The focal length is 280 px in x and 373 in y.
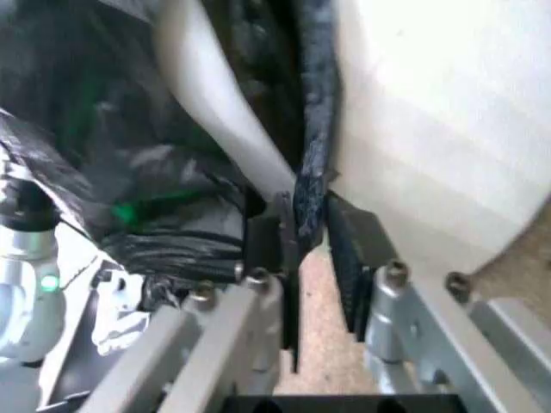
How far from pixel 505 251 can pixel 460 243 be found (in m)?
0.026

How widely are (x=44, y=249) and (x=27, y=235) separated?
22 mm

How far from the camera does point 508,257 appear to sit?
0.178 m

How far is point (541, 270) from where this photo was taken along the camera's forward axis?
160mm

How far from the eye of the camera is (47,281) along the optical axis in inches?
14.16

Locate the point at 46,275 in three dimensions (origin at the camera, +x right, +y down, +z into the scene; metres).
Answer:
(-0.291, 0.065, 0.359)

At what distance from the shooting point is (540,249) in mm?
164

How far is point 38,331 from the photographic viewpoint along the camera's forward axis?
1.184 ft

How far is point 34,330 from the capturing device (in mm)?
357

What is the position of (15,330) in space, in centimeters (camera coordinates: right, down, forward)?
(-32.4, 11.6, 35.1)

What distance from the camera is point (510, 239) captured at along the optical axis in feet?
0.580

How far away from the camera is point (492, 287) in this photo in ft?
0.608

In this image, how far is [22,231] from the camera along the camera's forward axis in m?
0.350

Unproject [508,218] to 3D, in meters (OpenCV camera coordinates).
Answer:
(0.152, 0.004, 0.175)
